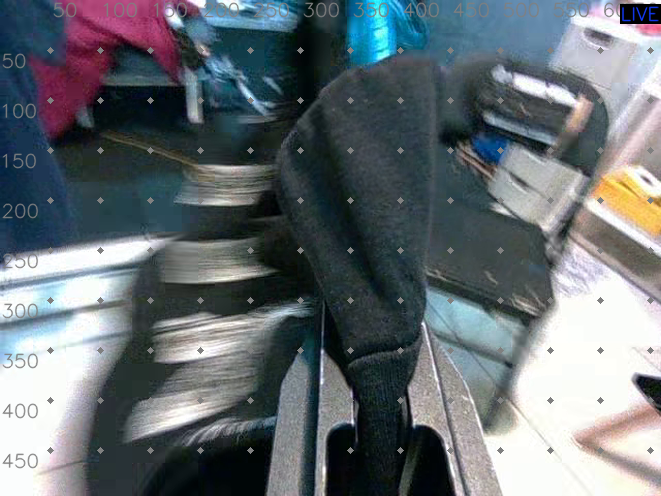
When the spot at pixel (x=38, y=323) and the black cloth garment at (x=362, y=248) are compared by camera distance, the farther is the spot at pixel (x=38, y=323).
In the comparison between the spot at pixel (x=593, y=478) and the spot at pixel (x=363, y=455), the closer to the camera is the spot at pixel (x=363, y=455).
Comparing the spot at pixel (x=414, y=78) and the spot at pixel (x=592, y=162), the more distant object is the spot at pixel (x=592, y=162).
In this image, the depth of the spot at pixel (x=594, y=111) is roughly 88.8 cm.
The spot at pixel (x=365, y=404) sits 7.3 cm from the camera.
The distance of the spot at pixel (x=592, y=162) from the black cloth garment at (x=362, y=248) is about 102.5 cm.
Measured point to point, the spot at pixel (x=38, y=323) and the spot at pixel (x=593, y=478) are 130.0 cm apart.
